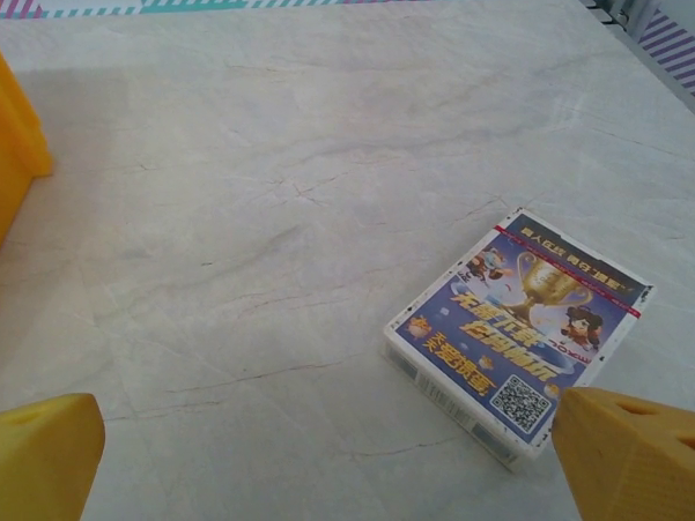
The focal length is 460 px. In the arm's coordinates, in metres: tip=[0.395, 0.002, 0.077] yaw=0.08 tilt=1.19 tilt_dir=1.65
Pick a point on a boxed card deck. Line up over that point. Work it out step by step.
Boxed card deck: at (520, 332)
Where the gripper would land: (326, 497)
Error right in the image ~ 0.068 m
Error up in the image ~ 0.048 m
Image right, in the arm's axes = (cos(yaw), sin(yaw)) = (cos(0.08), sin(0.08)) = (0.997, 0.080)
Image up, in the arm's axes = (-sin(yaw), cos(yaw)) = (-0.080, 0.997)
Move = error right * image right + error up * image up = 0.068 * (0.997, 0.080) + 0.048 * (-0.080, 0.997) = (0.064, 0.053) m
New position = tip + move = (0.395, 0.002) + (0.064, 0.053) = (0.459, 0.055) m
Distance to move = sqrt(0.064**2 + 0.053**2) = 0.083 m
Lined up to begin with (within 0.02 m)? 0.083 >= 0.02, so no
